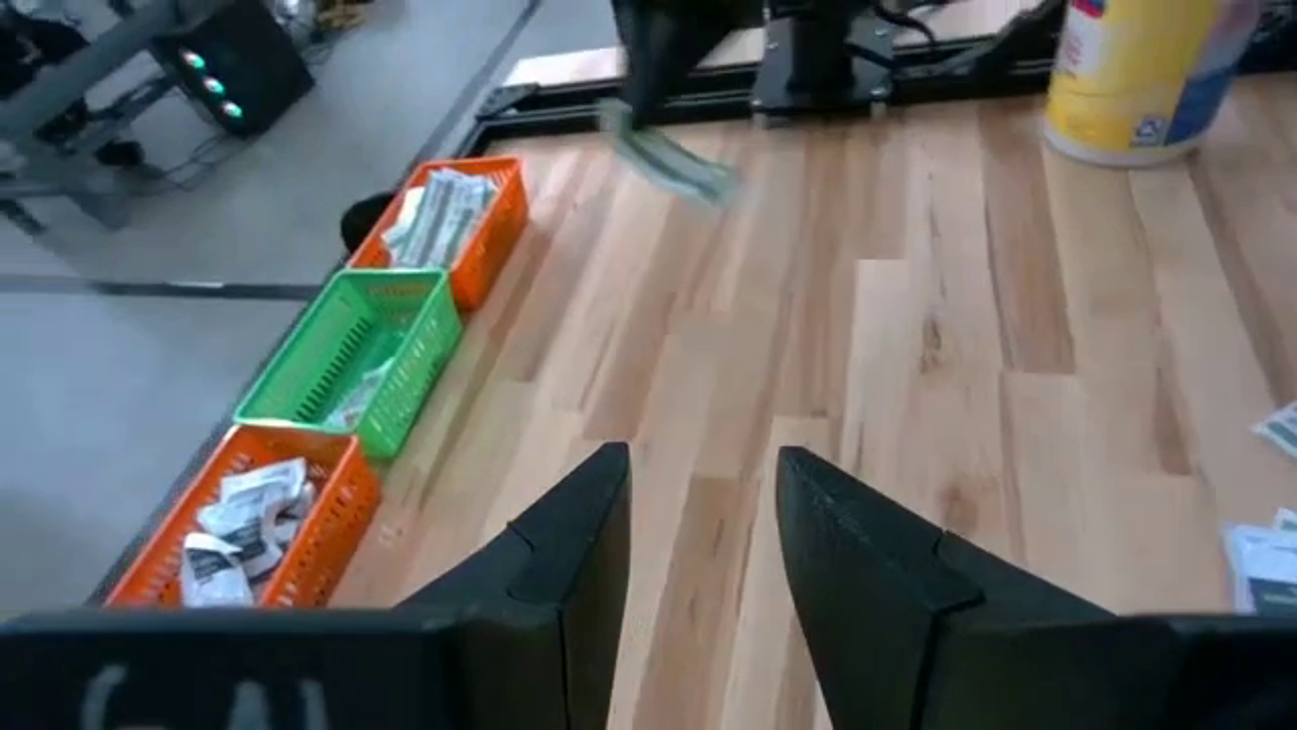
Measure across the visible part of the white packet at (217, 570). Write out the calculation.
Physical size ≈ 3.5 cm
Edge pixels: (181, 570), (242, 570)
Apparent size = 242 - 181 = 61 px
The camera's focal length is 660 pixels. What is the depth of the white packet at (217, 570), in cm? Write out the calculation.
Depth = focal length × physical size / apparent size = 660 × 3.5 / 61 = 37.9 cm
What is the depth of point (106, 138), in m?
2.998
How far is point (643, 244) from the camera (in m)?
0.558
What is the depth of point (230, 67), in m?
2.924
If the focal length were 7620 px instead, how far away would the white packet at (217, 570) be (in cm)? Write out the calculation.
Depth = focal length × physical size / apparent size = 7620 × 3.5 / 61 = 437.2 cm
